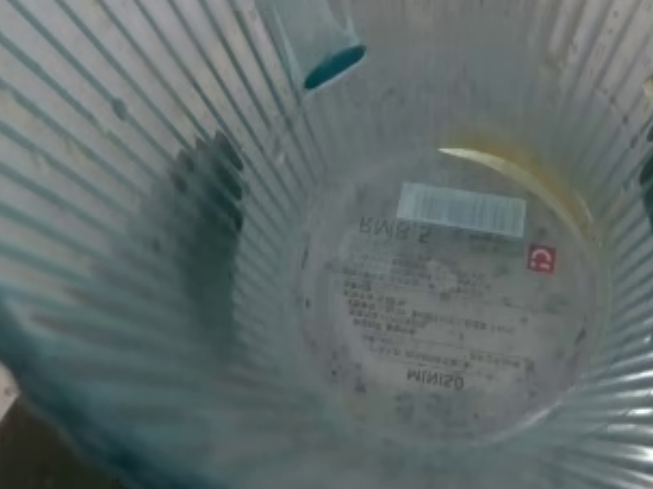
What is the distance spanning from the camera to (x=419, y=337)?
0.159m

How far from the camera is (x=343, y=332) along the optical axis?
0.533 ft

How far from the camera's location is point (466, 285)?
159 millimetres

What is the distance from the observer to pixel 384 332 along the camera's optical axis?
0.528 ft

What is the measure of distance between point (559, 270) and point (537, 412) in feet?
0.104

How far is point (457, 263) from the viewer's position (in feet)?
0.524

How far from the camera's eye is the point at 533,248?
15.7cm

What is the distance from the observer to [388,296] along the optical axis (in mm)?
162

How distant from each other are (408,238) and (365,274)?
0.013 m

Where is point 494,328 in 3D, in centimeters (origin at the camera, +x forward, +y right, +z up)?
(15.6, 3.8, -1.9)

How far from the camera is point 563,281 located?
0.154m

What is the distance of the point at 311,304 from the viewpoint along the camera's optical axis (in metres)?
0.163

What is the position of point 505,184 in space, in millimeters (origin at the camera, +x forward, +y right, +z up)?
(159, 42, 14)

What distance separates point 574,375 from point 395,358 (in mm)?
40

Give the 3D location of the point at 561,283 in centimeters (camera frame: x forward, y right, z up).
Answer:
(15.4, 5.3, -0.9)

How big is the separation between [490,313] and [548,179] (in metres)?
0.033
